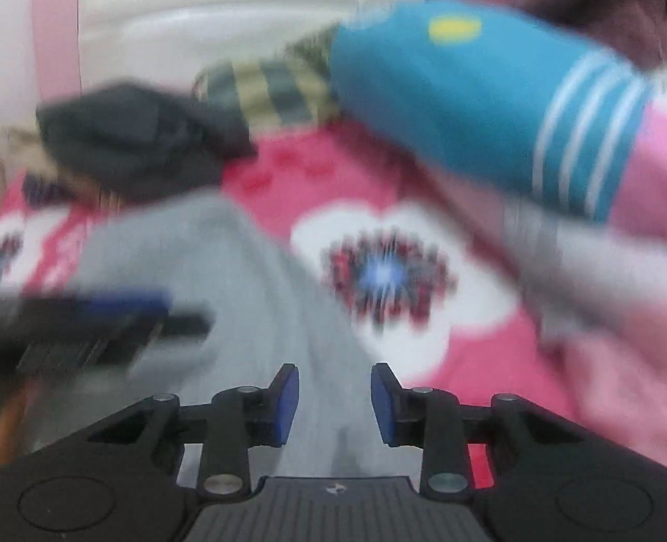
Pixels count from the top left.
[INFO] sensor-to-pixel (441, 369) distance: 261 mm.
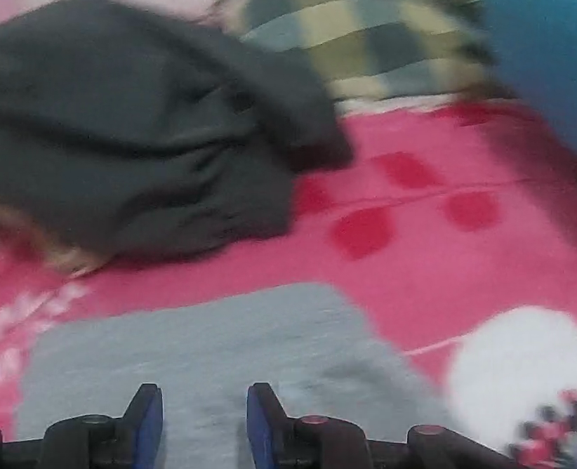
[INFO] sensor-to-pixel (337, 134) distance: 379 mm.
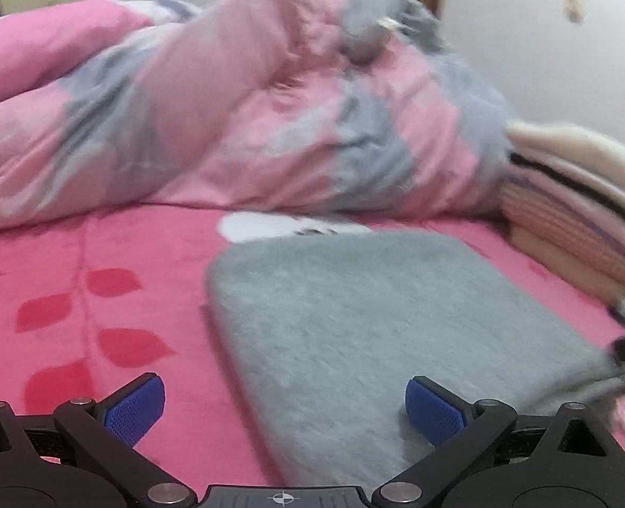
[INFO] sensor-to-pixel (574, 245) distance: 512 mm.
